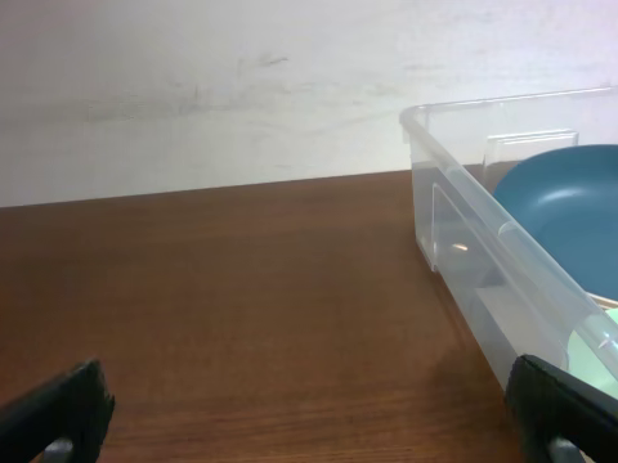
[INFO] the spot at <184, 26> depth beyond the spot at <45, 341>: 6 inches
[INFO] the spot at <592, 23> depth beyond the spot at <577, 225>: 6 inches
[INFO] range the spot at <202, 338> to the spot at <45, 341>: 6 inches
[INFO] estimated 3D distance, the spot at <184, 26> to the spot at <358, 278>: 15 inches
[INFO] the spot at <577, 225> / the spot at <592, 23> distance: 13 inches
